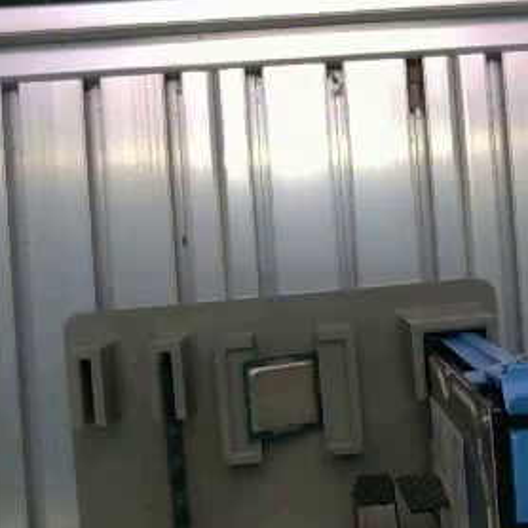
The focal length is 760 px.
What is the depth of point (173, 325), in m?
0.36
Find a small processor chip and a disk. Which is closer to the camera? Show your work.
Small processor chip: at (283, 399), depth: about 35.2 cm
Disk: at (519, 445), depth: about 21.3 cm
Compare the depths: 21.3 < 35.2
Answer: disk
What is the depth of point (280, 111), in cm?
37.5
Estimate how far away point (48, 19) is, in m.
0.37
